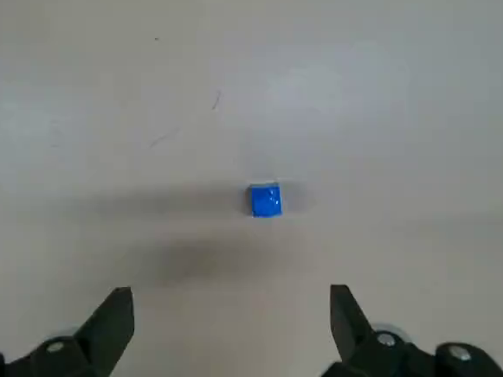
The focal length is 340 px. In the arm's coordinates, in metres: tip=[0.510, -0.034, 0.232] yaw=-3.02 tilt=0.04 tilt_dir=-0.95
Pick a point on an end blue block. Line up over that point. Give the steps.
End blue block: at (266, 194)
Going straight down, the gripper lands at: (250, 203)
Error right in the picture ≈ 0.017 m
Error up in the picture ≈ 0.014 m
Picture right, in the arm's axes = (cos(yaw), sin(yaw)) = (cos(-3.02), sin(-3.02)) = (-0.993, -0.121)
Picture up, in the arm's axes = (-sin(yaw), cos(yaw)) = (0.121, -0.993)
Move = error right × picture right + error up × picture up = 0.017 × (-0.993, -0.121) + 0.014 × (0.121, -0.993) = (-0.015, -0.016) m
New position = tip + move = (0.510, -0.034) + (-0.015, -0.016) = (0.495, -0.050) m
Length of the move = √((-0.015)² + (-0.016)²) = 0.022 m
Already lined up (within 0.02 m)? 0.022 ≥ 0.02, so no
